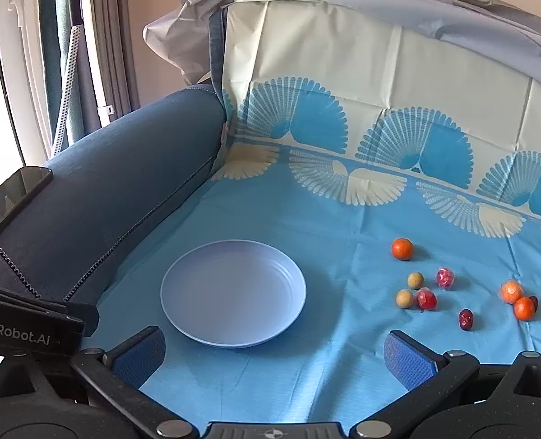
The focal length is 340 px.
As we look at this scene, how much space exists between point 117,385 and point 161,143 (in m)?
0.588

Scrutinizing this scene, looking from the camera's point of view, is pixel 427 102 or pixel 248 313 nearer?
pixel 248 313

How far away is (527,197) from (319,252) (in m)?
0.551

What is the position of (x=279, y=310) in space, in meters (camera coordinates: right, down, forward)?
(0.012, 0.121, 0.438)

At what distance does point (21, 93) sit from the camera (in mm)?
888

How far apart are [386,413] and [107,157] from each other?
547 mm

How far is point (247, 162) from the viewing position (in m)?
0.794

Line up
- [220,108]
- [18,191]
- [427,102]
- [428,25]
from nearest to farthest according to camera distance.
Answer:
[18,191] < [428,25] < [427,102] < [220,108]

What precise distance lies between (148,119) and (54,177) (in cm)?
25.2

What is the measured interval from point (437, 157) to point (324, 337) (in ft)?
1.674

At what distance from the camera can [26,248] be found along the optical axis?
0.342 m

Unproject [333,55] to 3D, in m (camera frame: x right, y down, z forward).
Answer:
(0.137, -0.367, 0.680)

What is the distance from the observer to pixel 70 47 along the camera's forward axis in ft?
2.235

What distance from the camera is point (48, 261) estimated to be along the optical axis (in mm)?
363

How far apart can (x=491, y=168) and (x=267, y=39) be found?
0.592 meters

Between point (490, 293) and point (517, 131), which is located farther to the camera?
point (517, 131)

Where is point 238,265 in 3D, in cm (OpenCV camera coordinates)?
(-4.8, 6.9, 50.5)

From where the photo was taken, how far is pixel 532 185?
62.3cm

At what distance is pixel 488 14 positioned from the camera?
0.538 meters

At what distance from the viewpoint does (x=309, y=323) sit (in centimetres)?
43.1

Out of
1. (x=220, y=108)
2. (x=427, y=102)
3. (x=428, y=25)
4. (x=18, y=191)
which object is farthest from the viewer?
(x=220, y=108)

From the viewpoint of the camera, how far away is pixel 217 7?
71.1 centimetres

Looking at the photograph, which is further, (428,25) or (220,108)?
(220,108)
